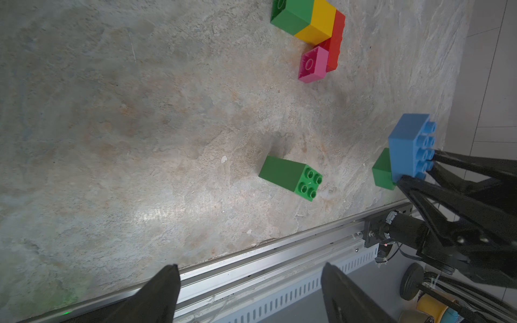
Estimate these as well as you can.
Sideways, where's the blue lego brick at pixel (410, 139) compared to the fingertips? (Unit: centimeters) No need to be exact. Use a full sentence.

With respect to the gripper tips, the lateral displacement of the blue lego brick at pixel (410, 139) is 14 centimeters right.

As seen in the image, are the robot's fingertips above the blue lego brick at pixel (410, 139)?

No.

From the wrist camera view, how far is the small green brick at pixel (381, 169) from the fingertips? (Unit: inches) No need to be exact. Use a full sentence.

Measured at the fingertips, my distance to the small green brick at pixel (381, 169) is 8 inches.

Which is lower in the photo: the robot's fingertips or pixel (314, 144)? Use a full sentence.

In the photo, the robot's fingertips appear lower than pixel (314, 144).

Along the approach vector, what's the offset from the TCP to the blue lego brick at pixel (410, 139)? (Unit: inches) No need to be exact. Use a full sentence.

The approach-axis offset between the TCP and the blue lego brick at pixel (410, 139) is 3 inches.

